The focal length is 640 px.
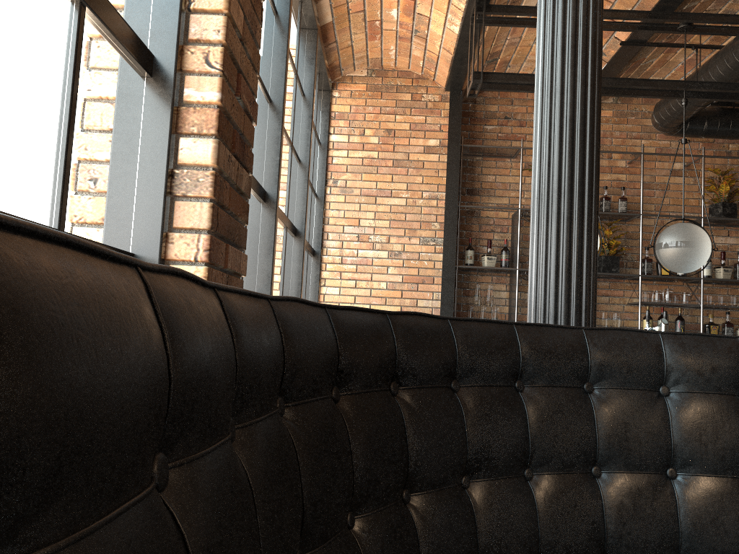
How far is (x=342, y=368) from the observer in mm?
937

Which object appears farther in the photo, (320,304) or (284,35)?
(284,35)

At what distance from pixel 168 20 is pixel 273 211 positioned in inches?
67.7

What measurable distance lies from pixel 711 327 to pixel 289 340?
242 inches

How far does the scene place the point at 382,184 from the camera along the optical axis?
19.7 feet

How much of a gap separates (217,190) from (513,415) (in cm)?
103

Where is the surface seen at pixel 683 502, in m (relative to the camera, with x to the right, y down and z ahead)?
(0.65, 0.47, 1.33)

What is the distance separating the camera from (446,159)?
5999 mm

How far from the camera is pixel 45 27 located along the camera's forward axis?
126 cm

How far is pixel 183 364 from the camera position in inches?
16.5

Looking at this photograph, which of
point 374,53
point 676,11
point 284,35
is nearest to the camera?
point 284,35

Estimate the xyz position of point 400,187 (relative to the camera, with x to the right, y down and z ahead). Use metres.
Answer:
(0.29, -0.84, 5.98)

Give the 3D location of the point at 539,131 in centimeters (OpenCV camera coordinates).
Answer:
(52, -45, 197)

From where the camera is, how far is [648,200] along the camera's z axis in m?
6.33

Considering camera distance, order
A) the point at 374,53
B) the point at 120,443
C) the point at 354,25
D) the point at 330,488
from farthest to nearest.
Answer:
the point at 374,53 → the point at 354,25 → the point at 330,488 → the point at 120,443

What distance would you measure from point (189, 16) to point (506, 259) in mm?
4643

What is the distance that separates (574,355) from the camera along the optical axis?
137 centimetres

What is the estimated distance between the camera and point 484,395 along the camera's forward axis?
48.6 inches

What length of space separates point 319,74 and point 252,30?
365 cm

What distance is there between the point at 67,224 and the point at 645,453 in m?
1.33

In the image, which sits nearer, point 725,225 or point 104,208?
point 104,208

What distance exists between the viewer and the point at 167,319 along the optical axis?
0.42m
